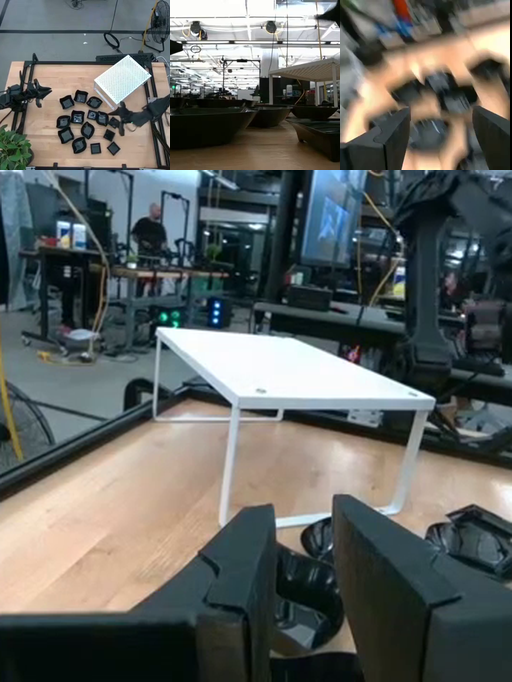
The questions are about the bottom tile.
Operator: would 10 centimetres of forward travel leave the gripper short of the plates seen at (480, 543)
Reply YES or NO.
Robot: YES.
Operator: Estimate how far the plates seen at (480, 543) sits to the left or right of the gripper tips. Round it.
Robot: Right 8 inches.
